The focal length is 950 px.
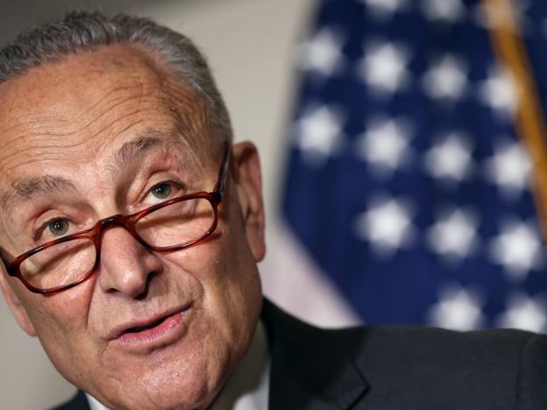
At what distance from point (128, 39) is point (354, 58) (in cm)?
218

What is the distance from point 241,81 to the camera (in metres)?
4.09

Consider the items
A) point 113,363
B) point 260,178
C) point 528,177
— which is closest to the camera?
point 113,363

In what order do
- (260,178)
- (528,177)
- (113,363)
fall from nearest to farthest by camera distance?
(113,363)
(260,178)
(528,177)

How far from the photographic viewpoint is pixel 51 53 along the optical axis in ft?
5.92

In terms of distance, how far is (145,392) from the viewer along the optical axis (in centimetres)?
162

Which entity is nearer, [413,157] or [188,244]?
[188,244]

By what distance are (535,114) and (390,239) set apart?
2.46ft

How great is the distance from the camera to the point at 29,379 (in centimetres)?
400

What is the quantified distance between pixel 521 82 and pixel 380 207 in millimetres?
735

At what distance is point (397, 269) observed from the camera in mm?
3775

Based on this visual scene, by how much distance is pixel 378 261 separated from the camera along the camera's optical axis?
3776mm

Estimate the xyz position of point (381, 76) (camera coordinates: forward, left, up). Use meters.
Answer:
(3.90, -0.44, 0.52)

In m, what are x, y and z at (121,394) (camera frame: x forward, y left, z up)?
(1.66, 0.27, -0.33)

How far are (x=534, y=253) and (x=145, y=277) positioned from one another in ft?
7.95

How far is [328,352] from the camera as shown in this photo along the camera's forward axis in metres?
2.03

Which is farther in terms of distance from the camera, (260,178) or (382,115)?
(382,115)

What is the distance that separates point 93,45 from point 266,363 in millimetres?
756

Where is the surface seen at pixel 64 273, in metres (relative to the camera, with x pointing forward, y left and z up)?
(1.68, 0.37, -0.12)

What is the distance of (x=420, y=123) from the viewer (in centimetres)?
384

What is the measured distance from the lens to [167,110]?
1.78 meters

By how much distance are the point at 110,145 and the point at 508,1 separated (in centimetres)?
263

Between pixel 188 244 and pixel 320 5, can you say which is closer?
pixel 188 244
